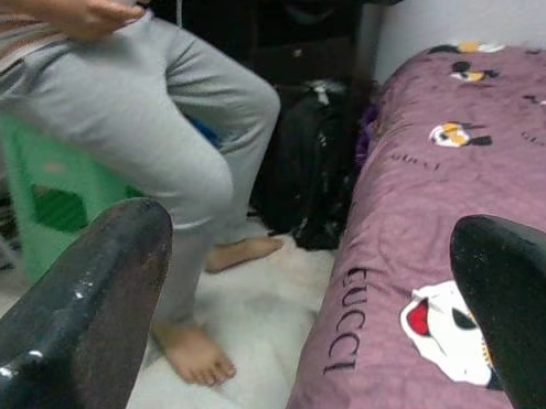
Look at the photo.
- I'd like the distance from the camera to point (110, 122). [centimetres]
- Approximately 71.3cm.
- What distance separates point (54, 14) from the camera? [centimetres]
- Its depth is about 66.6cm.
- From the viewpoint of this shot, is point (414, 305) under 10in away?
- No
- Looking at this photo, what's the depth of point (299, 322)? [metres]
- I'd say 1.071m.
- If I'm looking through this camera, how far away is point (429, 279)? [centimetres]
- Roughly 56.7cm.
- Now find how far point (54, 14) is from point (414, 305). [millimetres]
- Around 648mm.
